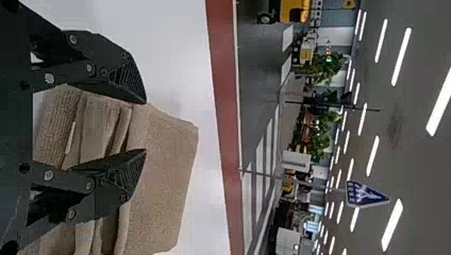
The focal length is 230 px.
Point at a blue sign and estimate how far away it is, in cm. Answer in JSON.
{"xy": [364, 198], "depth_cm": 291.6}
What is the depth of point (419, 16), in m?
4.518
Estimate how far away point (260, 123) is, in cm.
485.6
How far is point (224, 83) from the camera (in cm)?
276.1
